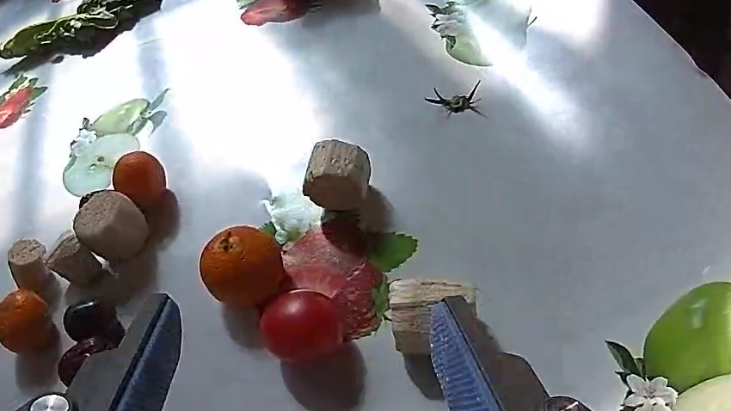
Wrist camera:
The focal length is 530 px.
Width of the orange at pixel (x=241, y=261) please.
Approx. 3.5 centimeters.
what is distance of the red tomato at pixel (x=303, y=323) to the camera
Approx. 18.6 centimeters.
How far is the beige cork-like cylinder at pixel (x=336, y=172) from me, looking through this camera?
Approx. 22.7 centimeters.
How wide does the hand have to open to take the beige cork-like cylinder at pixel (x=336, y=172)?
Approx. 2.7 centimeters.
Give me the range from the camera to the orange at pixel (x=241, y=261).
Approx. 21.3 centimeters.
